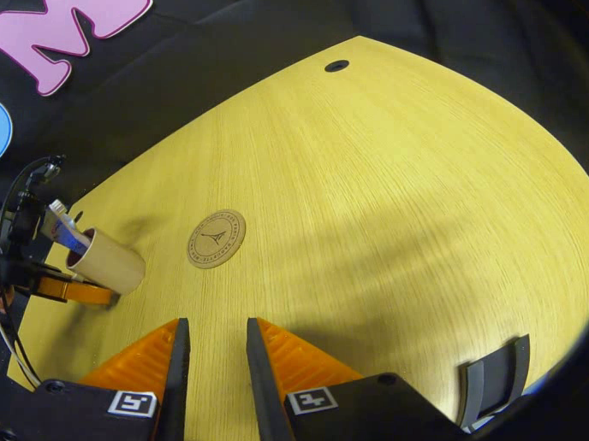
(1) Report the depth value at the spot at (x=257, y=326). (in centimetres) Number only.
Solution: 14.0
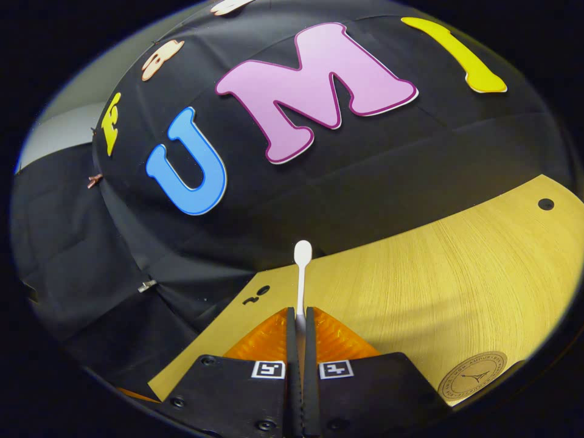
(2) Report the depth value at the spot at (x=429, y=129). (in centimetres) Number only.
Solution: 28.6
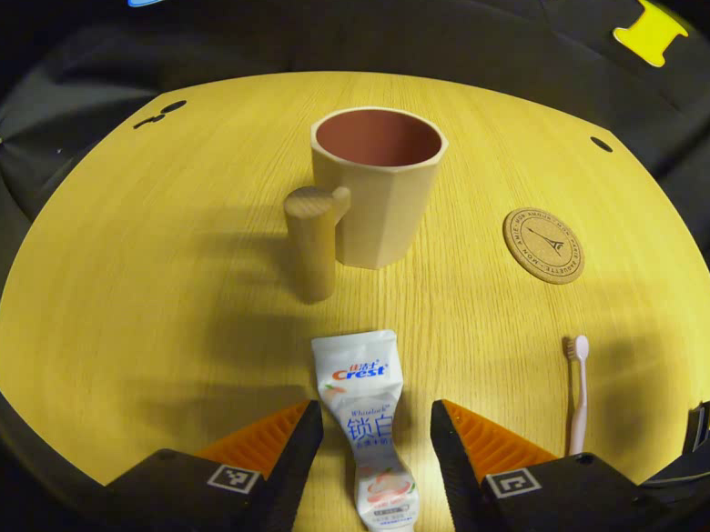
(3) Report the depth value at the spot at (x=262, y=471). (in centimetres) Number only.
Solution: 7.1
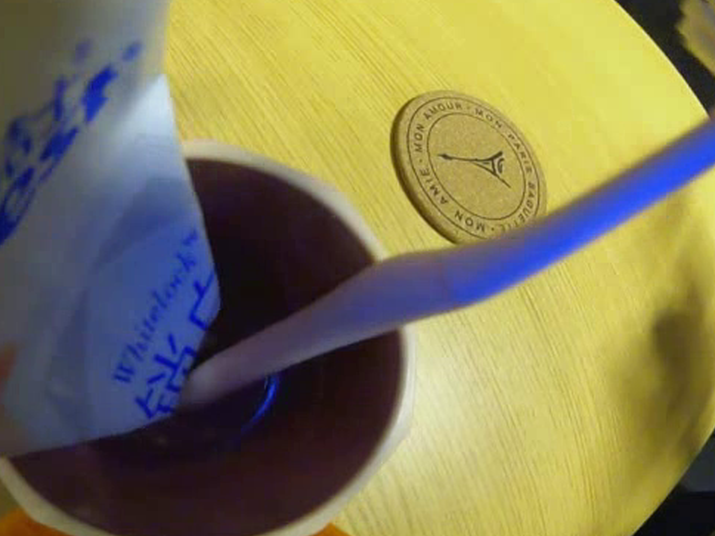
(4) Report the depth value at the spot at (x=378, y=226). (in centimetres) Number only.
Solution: 21.3
